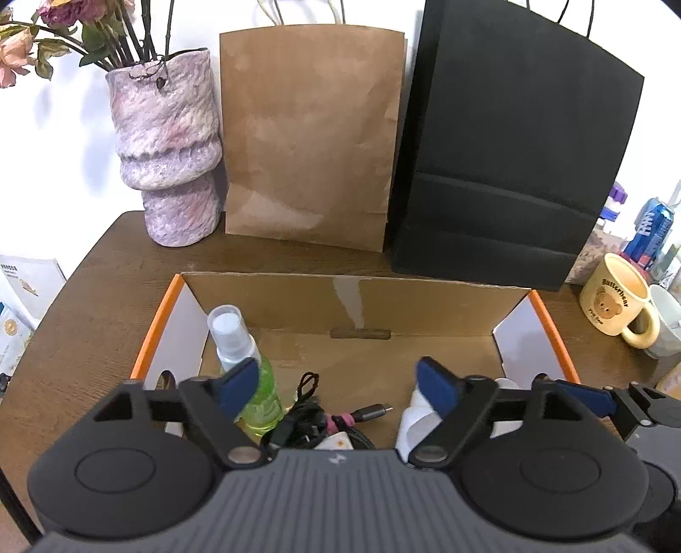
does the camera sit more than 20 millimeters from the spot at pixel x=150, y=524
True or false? true
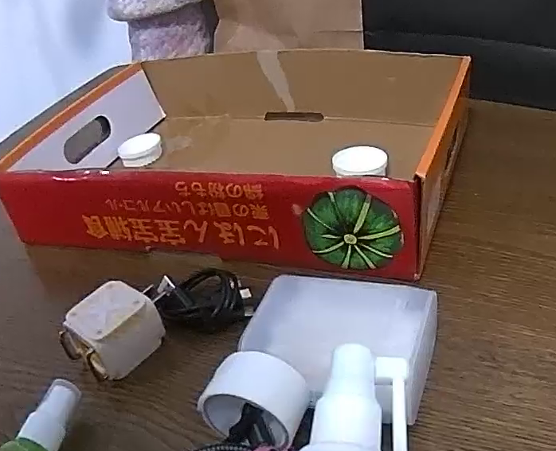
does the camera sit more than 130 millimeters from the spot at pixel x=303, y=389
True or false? true
